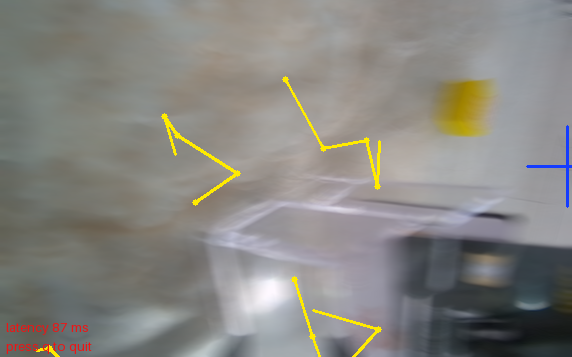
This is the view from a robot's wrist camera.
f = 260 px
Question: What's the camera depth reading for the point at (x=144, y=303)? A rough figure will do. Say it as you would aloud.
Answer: Eight centimetres

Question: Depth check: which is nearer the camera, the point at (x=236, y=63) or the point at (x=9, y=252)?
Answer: The point at (x=9, y=252)

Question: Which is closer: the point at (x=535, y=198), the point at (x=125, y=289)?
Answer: The point at (x=125, y=289)

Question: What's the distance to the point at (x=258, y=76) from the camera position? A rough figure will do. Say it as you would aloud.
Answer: Ten centimetres

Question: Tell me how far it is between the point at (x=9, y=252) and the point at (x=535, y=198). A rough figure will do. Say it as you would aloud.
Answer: Seventy-five centimetres

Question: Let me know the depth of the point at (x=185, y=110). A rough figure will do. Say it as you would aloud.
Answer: Eight centimetres

